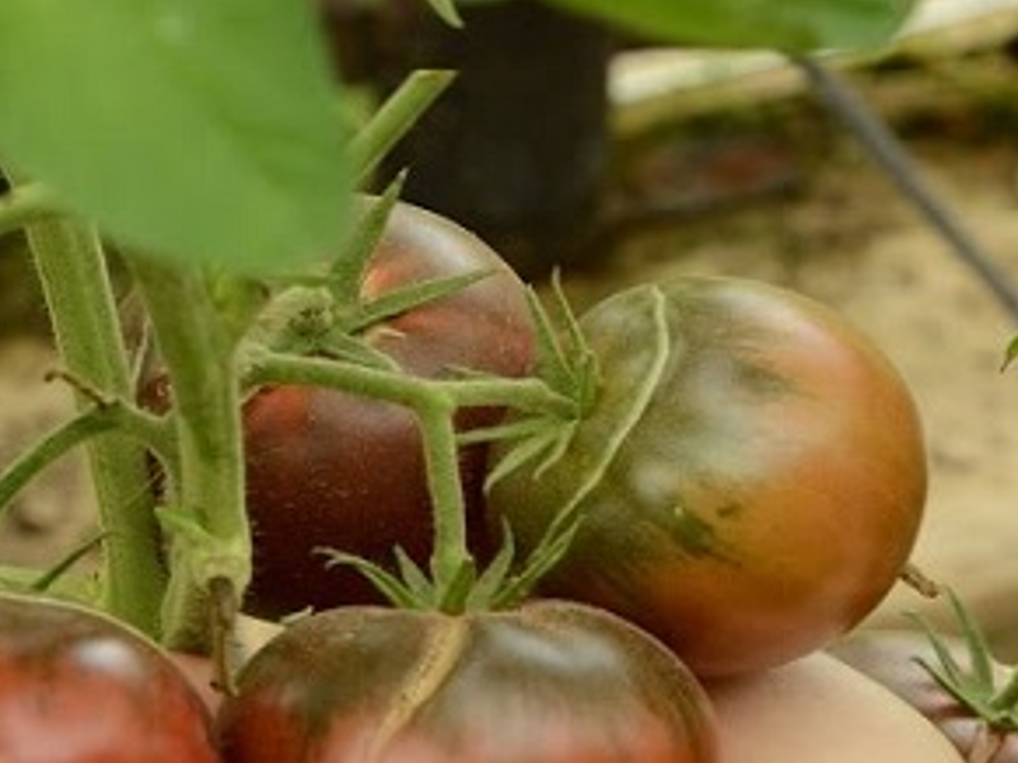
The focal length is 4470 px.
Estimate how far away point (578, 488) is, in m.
0.728
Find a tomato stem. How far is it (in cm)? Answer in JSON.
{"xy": [117, 383], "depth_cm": 71.5}
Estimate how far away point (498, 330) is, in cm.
76.0
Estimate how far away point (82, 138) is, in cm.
49.9
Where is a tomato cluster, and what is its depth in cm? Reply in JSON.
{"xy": [351, 698], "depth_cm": 66.4}
